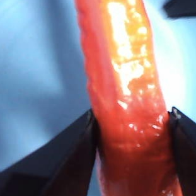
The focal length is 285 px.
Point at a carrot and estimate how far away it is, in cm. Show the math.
Position in the image: (116, 59)
Edge pixels: (85, 66), (154, 54)
Size in pixels = sqrt((154 - 85)^2 + (66 - 54)^2) = 70 px
Real size ≈ 3.3 cm
Depth = focal length * real size / size in pixels = 285 * 3.3 / 70 = 13.4 cm
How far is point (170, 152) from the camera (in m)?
0.134
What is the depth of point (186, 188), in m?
0.117
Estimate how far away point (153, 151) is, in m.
0.131
